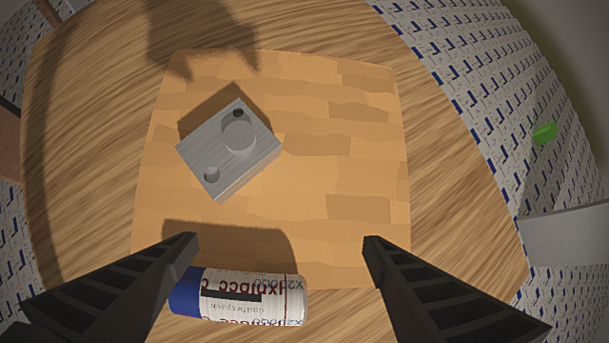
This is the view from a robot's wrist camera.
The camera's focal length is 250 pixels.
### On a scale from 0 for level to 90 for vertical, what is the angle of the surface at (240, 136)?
0 degrees

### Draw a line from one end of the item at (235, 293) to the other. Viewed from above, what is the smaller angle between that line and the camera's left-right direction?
2 degrees

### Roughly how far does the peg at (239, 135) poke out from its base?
1.4 cm

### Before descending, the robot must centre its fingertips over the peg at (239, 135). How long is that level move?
10.5 cm

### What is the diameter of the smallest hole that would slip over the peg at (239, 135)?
3.2 cm

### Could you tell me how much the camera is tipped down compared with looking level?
73 degrees

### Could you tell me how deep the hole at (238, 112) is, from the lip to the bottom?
1.4 cm

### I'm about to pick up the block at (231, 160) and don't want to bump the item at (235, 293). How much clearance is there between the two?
6.7 cm

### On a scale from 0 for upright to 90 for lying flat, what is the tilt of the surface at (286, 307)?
90 degrees

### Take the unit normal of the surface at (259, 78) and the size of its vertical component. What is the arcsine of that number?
90 degrees

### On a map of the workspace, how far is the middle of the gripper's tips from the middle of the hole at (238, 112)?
13.7 cm

